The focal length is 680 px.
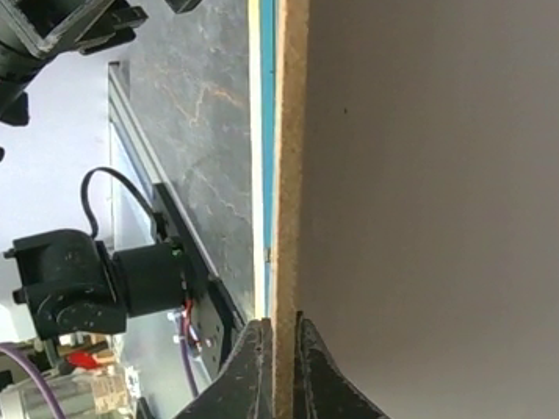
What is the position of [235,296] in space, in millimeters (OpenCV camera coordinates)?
(-35, 70, 539)

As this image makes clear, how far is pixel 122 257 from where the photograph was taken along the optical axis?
1.962 ft

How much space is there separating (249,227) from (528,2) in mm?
292

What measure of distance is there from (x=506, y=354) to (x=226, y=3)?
0.990 feet

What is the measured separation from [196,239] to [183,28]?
0.182 meters

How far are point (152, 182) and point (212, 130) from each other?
21.2 cm

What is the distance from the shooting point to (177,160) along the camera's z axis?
2.037 feet

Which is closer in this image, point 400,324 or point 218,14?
point 400,324

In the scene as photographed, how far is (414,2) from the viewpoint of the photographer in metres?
0.277

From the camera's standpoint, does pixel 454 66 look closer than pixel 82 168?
Yes

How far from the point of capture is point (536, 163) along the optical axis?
23.0 centimetres

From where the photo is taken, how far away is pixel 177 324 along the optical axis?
0.708 metres

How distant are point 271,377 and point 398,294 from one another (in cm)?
22.5

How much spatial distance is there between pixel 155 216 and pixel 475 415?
0.437 m

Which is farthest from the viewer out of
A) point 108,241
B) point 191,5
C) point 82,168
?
point 108,241

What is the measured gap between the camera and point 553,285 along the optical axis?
23.0 cm

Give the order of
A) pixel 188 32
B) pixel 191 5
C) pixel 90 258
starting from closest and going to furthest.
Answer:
pixel 191 5 < pixel 188 32 < pixel 90 258

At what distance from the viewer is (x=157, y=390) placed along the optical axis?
0.875 m

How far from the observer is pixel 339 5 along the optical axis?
0.324m

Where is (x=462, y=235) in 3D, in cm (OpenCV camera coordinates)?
(7.4, 1.1, 27.1)

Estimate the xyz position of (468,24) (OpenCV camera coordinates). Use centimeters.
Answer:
(6.9, -6.7, 25.0)

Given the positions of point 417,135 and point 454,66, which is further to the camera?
point 417,135

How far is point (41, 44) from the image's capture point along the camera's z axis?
12.21 inches
